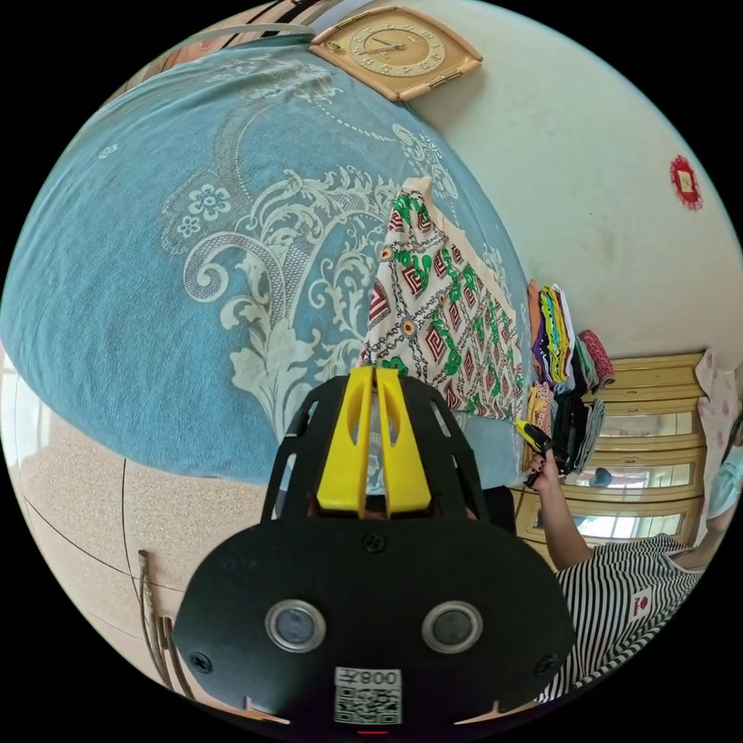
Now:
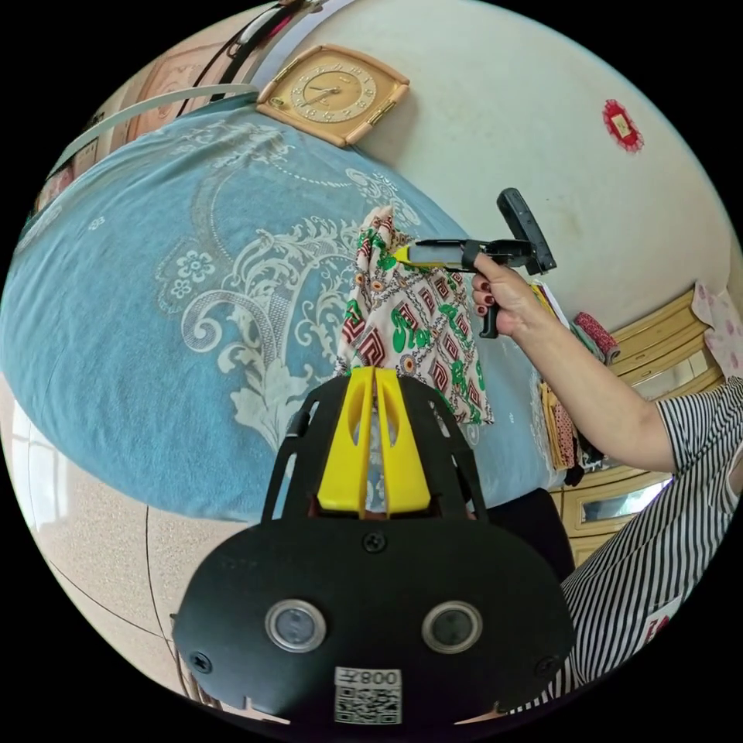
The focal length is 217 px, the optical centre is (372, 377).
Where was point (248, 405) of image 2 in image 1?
[247, 367]
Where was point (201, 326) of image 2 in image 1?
[206, 273]
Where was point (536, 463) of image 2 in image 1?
[508, 462]
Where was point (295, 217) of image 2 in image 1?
[329, 163]
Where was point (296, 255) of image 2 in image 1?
[324, 205]
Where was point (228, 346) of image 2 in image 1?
[233, 299]
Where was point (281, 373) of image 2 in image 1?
[287, 335]
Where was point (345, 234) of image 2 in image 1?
[380, 191]
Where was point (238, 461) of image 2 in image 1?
[231, 427]
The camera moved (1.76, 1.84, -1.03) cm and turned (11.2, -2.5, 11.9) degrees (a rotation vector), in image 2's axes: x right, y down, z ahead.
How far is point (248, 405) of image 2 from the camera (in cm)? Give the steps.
Match in image 1: (247, 367)
Lens distortion: too large to triangulate
Depth by eye ≈ 16.3 cm
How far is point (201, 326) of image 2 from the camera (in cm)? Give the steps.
Match in image 1: (206, 273)
Lens distortion: too large to triangulate
Depth by eye ≈ 15.8 cm
